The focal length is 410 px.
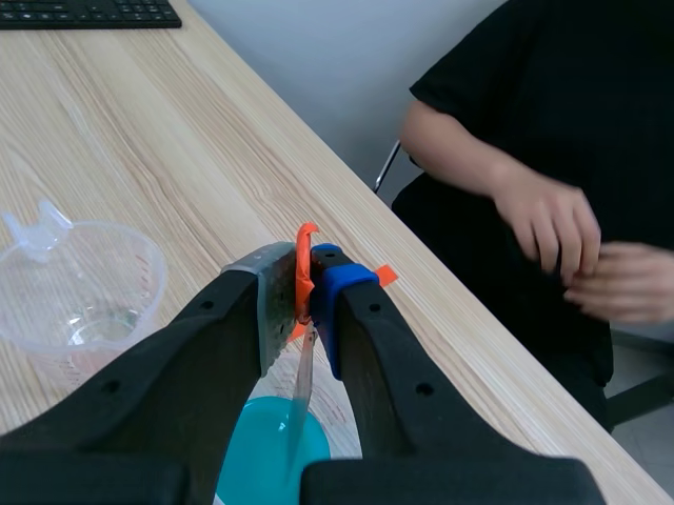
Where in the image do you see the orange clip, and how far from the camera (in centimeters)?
[306,264], 11.9 centimeters

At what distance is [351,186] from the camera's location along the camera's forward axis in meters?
0.503

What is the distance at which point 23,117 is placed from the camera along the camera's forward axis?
1.358 ft

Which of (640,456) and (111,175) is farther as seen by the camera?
(640,456)

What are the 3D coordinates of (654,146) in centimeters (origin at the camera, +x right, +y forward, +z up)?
(37.4, 48.9, 12.5)

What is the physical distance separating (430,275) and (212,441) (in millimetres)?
385

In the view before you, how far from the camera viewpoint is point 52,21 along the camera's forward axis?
0.510m

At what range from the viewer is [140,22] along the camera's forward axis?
57.0cm

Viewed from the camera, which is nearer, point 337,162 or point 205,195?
point 205,195

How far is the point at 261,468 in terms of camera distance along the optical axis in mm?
262

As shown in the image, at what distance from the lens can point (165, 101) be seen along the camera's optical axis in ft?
1.626

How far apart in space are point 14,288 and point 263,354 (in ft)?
0.787

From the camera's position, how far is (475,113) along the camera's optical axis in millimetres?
599

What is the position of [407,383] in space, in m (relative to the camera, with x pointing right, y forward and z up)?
(0.010, 0.067, -0.022)

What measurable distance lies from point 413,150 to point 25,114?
49.5cm

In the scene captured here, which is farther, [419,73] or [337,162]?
[419,73]

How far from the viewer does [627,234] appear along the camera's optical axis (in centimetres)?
53.6

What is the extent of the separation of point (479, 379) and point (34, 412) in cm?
35.1
